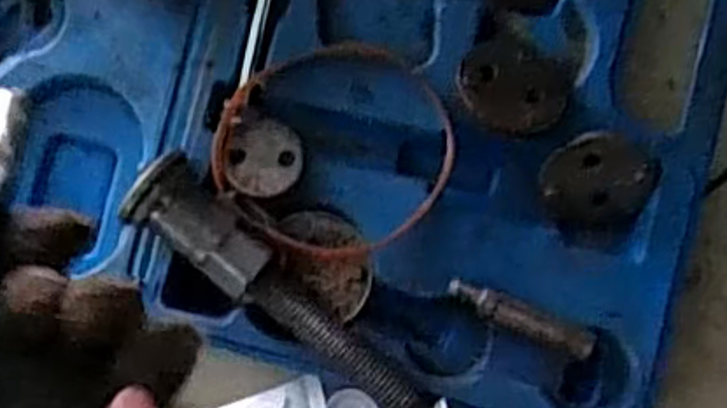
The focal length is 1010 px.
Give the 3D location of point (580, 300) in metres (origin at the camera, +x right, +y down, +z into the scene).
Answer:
(0.079, 0.035, 0.382)

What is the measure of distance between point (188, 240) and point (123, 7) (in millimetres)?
102

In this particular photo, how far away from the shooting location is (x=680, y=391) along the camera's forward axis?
0.406 m

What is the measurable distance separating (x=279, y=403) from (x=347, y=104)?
0.388 feet

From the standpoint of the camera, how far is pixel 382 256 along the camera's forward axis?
0.384 meters

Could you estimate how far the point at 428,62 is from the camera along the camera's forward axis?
38.7cm

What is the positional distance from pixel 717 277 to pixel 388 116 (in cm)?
14.4

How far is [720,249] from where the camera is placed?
1.346 feet

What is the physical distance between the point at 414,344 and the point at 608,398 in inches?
2.89

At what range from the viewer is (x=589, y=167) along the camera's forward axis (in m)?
0.389

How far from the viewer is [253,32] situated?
390 millimetres

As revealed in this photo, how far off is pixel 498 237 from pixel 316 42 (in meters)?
0.101

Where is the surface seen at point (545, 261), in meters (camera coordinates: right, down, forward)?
(0.067, 0.021, 0.385)

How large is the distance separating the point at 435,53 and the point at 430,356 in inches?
4.57

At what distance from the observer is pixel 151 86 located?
1.288 feet

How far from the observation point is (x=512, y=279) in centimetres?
38.3

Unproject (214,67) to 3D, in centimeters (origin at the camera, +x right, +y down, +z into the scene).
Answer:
(-5.8, -5.3, 39.1)

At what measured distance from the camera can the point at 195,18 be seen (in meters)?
0.394
